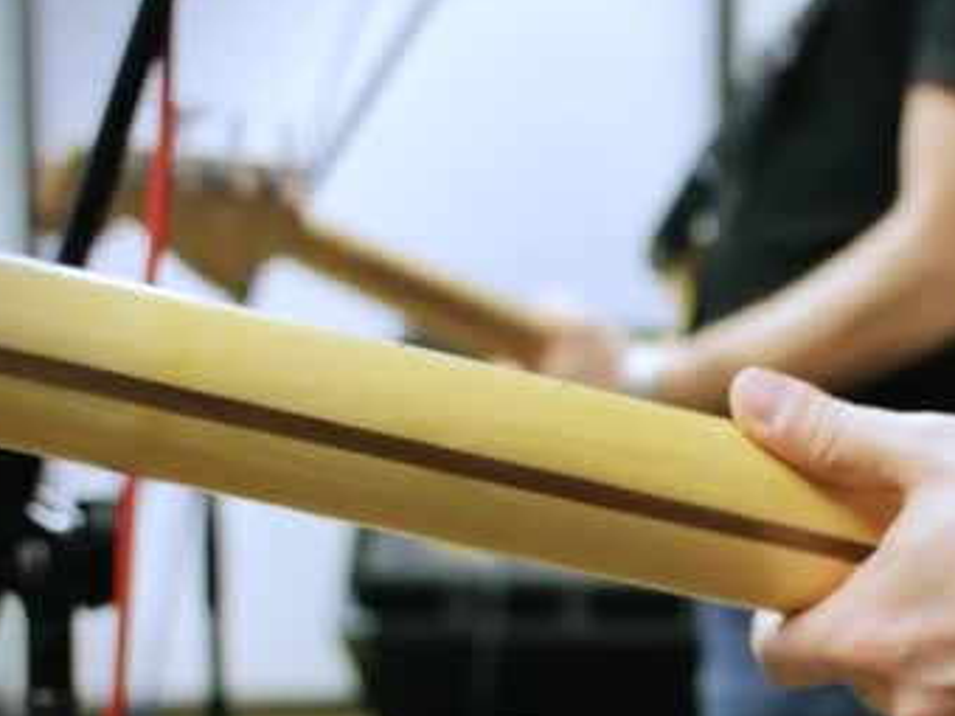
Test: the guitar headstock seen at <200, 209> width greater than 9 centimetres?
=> nope
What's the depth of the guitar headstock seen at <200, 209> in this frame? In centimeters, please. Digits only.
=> 167
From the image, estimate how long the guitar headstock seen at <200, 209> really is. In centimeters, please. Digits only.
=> 18
